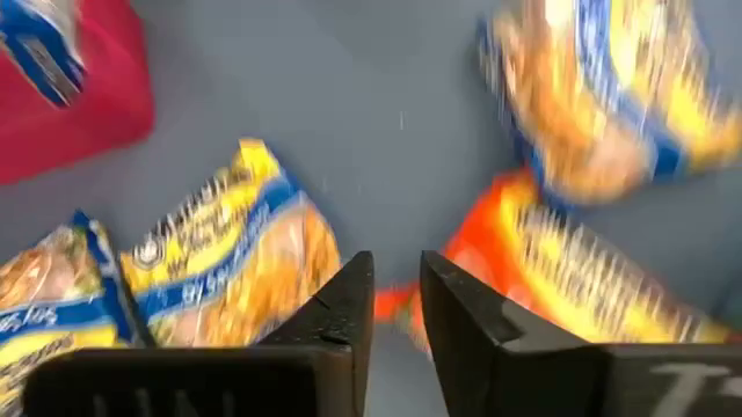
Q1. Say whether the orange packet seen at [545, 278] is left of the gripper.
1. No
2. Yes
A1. 1

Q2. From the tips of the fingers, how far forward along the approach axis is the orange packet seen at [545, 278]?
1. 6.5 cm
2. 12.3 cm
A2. 1

